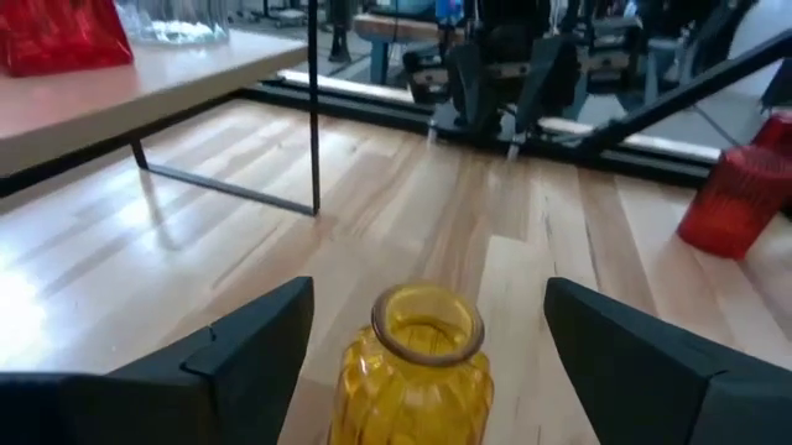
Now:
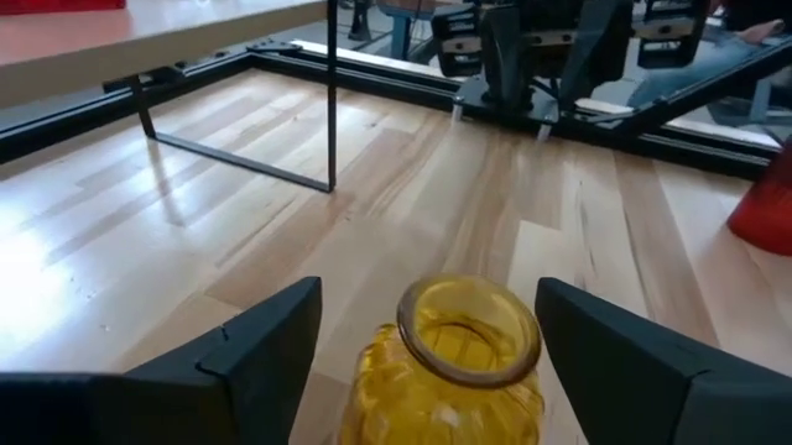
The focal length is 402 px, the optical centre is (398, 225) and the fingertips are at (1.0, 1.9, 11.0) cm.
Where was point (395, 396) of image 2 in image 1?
[372, 380]
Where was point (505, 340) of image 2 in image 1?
[458, 333]
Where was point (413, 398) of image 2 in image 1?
[387, 380]
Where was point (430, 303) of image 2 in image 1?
[398, 306]
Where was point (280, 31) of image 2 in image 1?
[268, 73]
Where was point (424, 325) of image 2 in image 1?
[394, 325]
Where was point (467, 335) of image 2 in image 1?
[430, 332]
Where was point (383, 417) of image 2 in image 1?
[363, 397]
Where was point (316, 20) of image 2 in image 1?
[298, 62]
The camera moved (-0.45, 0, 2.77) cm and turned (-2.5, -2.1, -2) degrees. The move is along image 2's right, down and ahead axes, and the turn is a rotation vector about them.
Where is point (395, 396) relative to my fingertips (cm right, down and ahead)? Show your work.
In image 1: (372, 380)
Lens distortion: small
With the camera's turn undone = (372, 380) rotated by (2.5, 2.1, 2) degrees = (382, 359)
Shift in y = 359 - 396 = -37 px
Pixels from centre = 359 - 225 = 134 px
Depth = (focal length * move down - pixels from centre * move ahead) / shift = (402 * 0 - 134 * 2.77) / (-37) = (0 - 371.18) / (-37) = -371.18 / (-37) = 10.0 cm
Right of the camera = (x - centre x) * depth / focal length = (395 - 398) * 10.0 / 402 = -0.1 cm
Down from the camera = (y - centre y) * depth / focal length = (396 - 225) * 10.0 / 402 = 4.3 cm
From the fingertips = (right, down, depth) - fingertips = (-0.1, 4.3, 10.0) - (1.0, 1.9, 11.0) = (-1.1, 2.4, -1.0) cm
Between the fingers? no
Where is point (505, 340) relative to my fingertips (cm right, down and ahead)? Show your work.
In image 1: (458, 333)
Lens distortion: small
With the camera's turn undone = (458, 333) rotated by (2.5, 2.1, 2) degrees = (469, 317)
Shift in x = 469 - 505 = -36 px
Pixels from centre = 469 - 398 = 71 px
Depth = (focal length * move right - pixels from centre * move ahead) / shift = (402 * (-0.45) - 71 * 2.77) / (-36) = (-180.9 - 196.67) / (-36) = -377.57 / (-36) = 10.5 cm
Right of the camera = (x - centre x) * depth / focal length = (505 - 398) * 10.5 / 402 = 2.8 cm
Down from the camera = (y - centre y) * depth / focal length = (340 - 225) * 10.5 / 402 = 3.0 cm
From the fingertips = (right, down, depth) - fingertips = (2.8, 3.0, 10.5) - (1.0, 1.9, 11.0) = (1.8, 1.1, -0.5) cm
Between the fingers? yes
